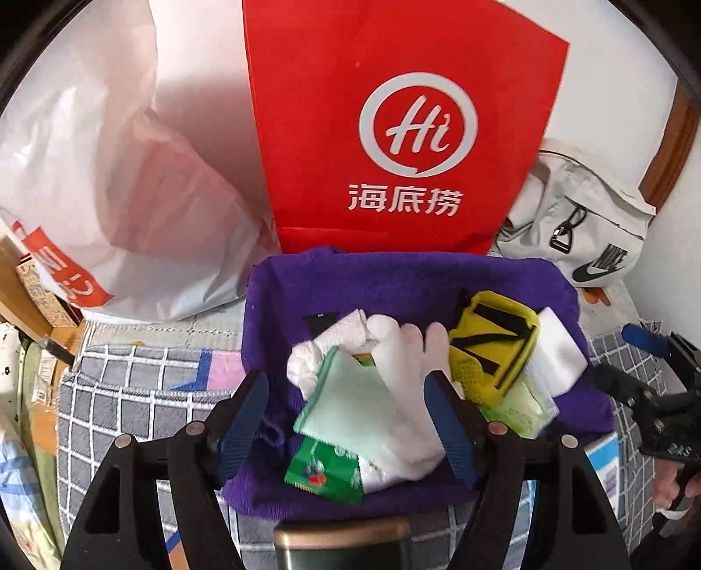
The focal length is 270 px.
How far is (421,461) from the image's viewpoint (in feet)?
0.495

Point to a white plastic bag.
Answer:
[110, 176]

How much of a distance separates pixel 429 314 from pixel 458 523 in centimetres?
19.6

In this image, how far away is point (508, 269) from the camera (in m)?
0.253

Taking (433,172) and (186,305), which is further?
(186,305)

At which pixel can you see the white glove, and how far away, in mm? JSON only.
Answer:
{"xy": [398, 393], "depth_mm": 166}

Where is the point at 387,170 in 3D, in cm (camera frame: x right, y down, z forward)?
(3.1, -10.0, 18.2)

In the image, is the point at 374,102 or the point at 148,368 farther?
the point at 148,368

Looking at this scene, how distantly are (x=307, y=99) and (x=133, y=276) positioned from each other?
0.539ft

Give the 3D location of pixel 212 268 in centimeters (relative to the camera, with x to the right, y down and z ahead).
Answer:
(-11.2, -3.0, 20.5)

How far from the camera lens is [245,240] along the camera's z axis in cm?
23.0

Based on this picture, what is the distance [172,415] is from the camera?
18.4 centimetres

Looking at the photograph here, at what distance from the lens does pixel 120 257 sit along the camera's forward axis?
0.392 ft

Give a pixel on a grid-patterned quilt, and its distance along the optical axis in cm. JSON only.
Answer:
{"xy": [132, 395], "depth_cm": 18.5}

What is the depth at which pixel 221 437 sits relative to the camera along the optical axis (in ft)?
0.218

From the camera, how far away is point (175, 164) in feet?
0.450

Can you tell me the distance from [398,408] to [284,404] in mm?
85

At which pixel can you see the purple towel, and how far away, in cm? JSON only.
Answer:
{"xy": [394, 276], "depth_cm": 25.0}

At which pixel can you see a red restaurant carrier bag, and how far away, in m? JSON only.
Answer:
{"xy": [394, 132], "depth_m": 0.154}

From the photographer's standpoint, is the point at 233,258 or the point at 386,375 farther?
the point at 233,258

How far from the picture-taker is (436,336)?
0.198 m

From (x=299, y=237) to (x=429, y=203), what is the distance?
0.121 m
